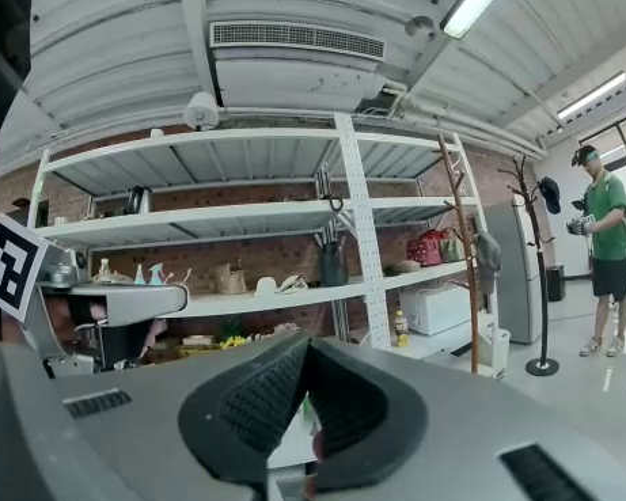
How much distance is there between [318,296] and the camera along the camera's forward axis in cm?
89.9

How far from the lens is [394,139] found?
43.85 inches

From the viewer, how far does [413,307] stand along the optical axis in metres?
1.231

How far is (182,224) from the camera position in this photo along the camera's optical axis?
101.1cm

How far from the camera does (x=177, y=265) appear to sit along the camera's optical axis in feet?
4.502

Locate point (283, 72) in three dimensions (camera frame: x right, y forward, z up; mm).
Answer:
(-220, 1190, 1287)

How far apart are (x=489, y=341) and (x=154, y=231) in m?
2.307

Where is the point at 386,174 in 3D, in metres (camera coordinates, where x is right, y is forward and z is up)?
(0.644, 1.675, 0.663)

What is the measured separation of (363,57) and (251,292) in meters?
1.828

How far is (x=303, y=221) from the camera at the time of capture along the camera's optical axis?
1.210m

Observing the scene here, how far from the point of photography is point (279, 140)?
1.038m

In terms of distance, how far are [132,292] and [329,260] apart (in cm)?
87.0

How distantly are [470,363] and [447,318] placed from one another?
0.663 m

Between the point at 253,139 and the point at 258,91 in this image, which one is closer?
the point at 253,139

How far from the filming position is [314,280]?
5.180 feet

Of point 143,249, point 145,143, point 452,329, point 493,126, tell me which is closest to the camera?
point 145,143

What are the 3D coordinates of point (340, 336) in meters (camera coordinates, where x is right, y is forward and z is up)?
(0.202, 1.484, -0.643)

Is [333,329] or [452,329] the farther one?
[333,329]

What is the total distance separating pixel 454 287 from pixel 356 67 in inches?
69.95

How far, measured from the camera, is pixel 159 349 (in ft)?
3.292

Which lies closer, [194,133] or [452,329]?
[194,133]

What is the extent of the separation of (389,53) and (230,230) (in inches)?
79.49

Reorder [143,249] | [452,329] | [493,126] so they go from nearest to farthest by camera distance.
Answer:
[452,329] < [143,249] < [493,126]
